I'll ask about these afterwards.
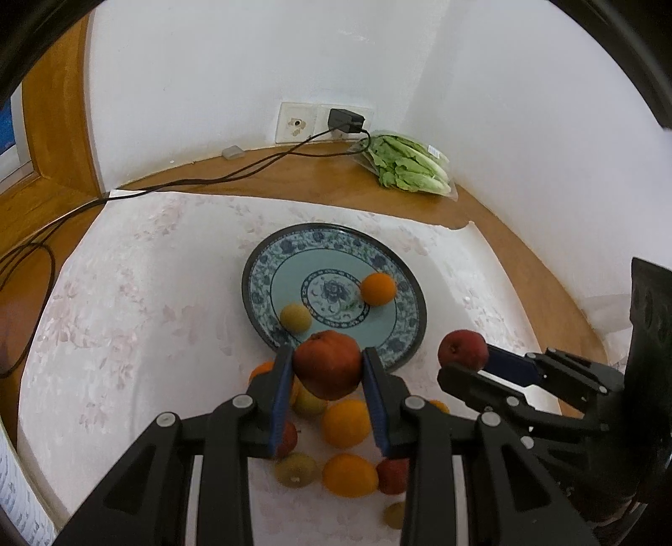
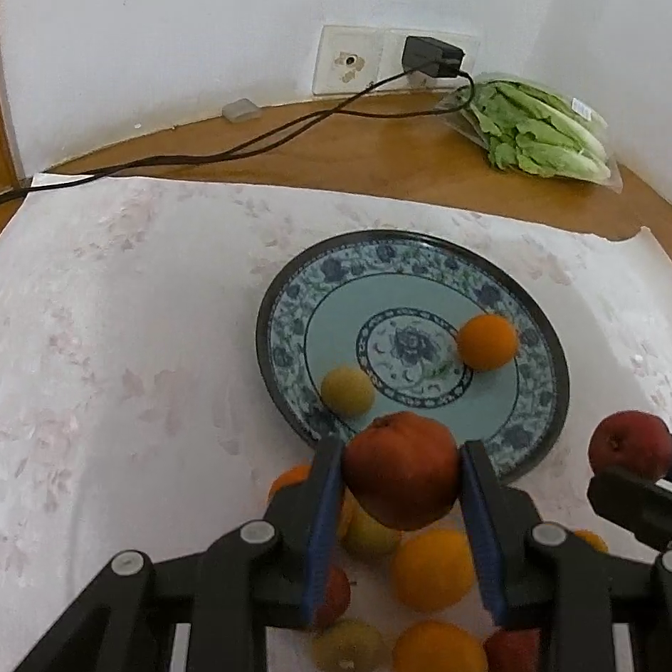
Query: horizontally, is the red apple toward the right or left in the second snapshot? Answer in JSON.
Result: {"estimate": "right"}
